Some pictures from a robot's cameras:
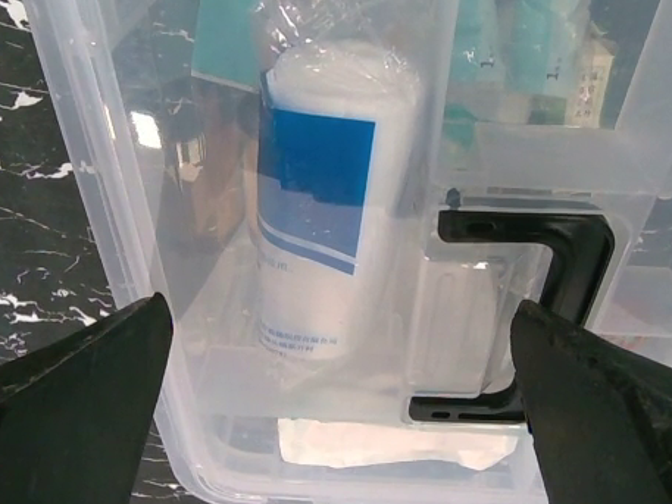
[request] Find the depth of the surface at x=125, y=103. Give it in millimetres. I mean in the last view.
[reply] 120 millimeters.
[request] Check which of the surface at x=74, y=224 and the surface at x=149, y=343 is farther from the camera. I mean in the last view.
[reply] The surface at x=74, y=224.
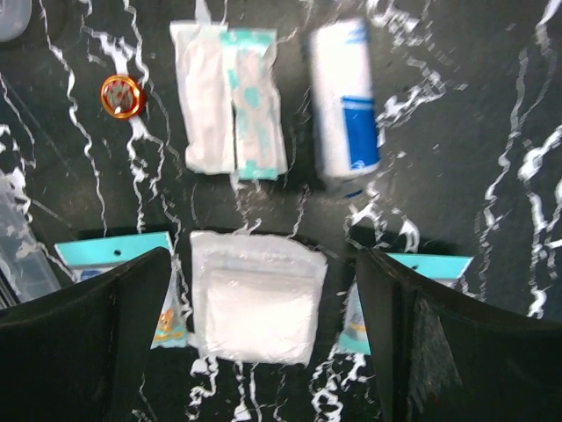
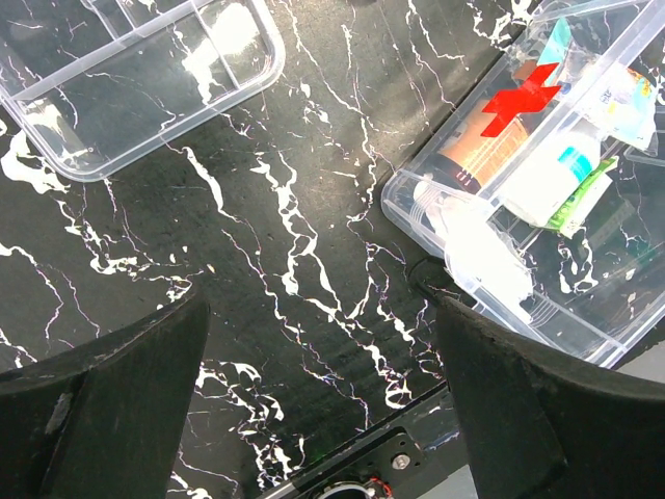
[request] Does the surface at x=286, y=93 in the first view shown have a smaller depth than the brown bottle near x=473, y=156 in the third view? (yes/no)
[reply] Yes.
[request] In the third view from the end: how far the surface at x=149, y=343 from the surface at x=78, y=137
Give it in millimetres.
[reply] 49 millimeters.
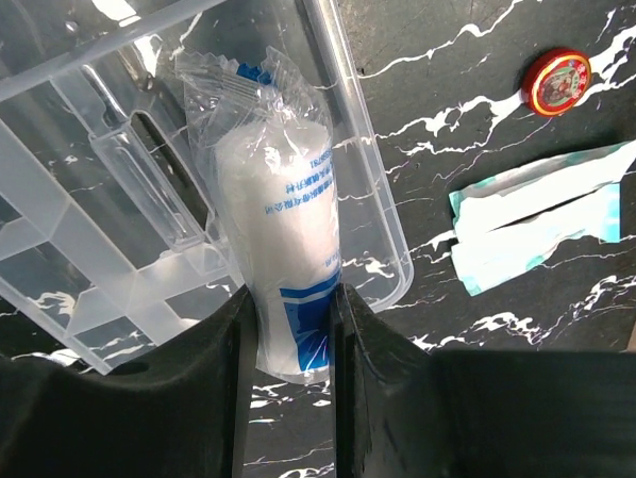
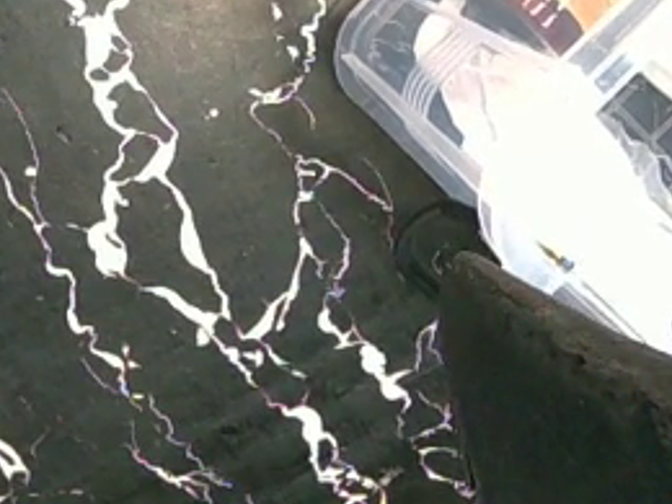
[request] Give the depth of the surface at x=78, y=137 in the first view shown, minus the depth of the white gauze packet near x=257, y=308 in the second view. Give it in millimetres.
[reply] -125 millimeters.
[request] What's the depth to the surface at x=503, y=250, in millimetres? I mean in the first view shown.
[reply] 132 millimeters.
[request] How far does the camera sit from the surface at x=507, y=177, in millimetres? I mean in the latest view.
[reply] 222 millimeters.
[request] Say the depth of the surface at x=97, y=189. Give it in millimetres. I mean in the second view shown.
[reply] 236 millimeters.
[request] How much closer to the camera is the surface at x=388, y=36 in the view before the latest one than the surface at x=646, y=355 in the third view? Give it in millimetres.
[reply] 314 millimeters.
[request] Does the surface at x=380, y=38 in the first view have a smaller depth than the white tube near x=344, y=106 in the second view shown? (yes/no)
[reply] Yes.
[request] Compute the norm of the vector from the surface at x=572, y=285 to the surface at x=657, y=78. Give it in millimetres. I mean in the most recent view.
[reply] 94 millimeters.
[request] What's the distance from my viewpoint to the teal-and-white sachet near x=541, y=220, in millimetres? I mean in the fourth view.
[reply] 213 millimeters.
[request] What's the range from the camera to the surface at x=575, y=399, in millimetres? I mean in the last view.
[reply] 107 millimeters.
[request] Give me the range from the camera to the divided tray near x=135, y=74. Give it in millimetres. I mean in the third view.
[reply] 253 millimeters.
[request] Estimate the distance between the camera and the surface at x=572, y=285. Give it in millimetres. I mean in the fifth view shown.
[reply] 295 millimeters.
